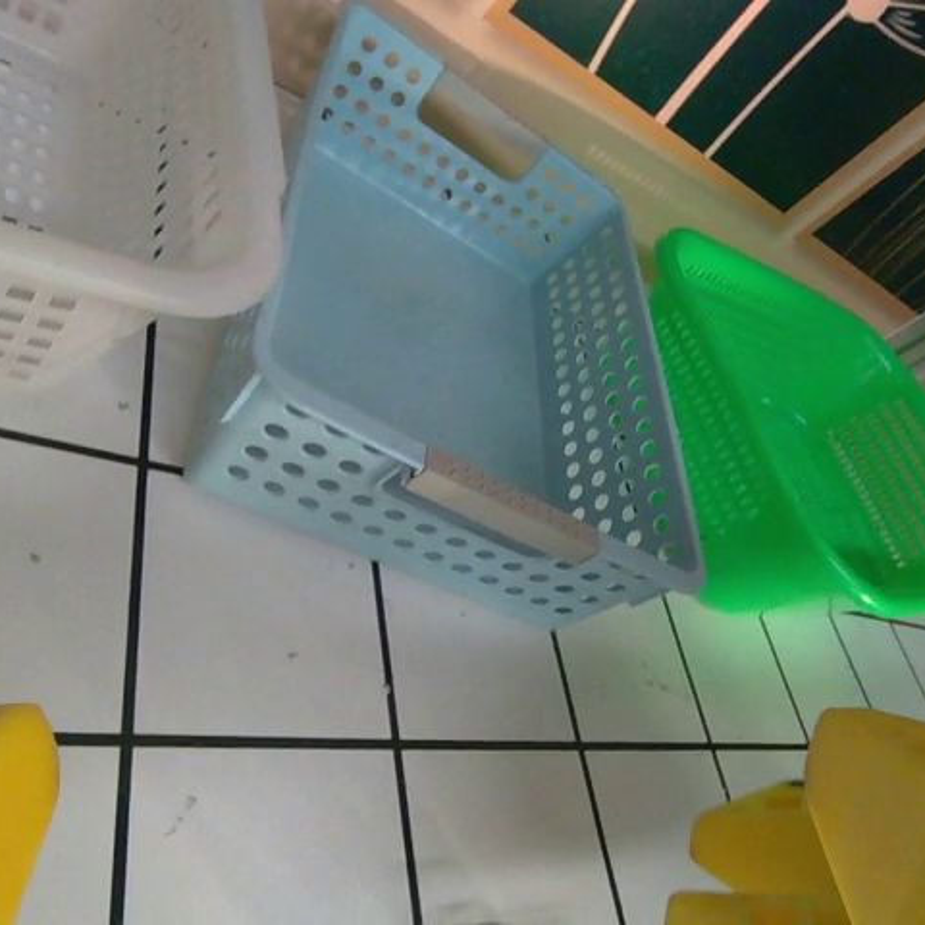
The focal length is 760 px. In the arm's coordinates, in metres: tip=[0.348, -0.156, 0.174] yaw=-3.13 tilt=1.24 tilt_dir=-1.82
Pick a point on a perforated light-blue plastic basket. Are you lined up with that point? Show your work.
Perforated light-blue plastic basket: at (442, 328)
Where the gripper would land if lowered straight down: below the image
Offset right in the image: about 0.122 m
Offset up in the image: about 0.306 m
Image right, in the arm's axes = (cos(yaw), sin(yaw)) = (cos(-3.13), sin(-3.13)) = (-1.000, -0.012)
Image up, in the arm's axes = (-sin(yaw), cos(yaw)) = (0.012, -1.000)
Move = offset right * image right + offset up * image up = 0.122 * (-1.000, -0.012) + 0.306 * (0.012, -1.000) = (-0.118, -0.307) m
Target = tip + move = (0.348, -0.156) + (-0.118, -0.307) = (0.230, -0.463) m
Length of the move = sqrt((-0.118)^2 + (-0.307)^2) = 0.329 m
Lined up (within 0.02 m)? 0.329 >= 0.02, so no
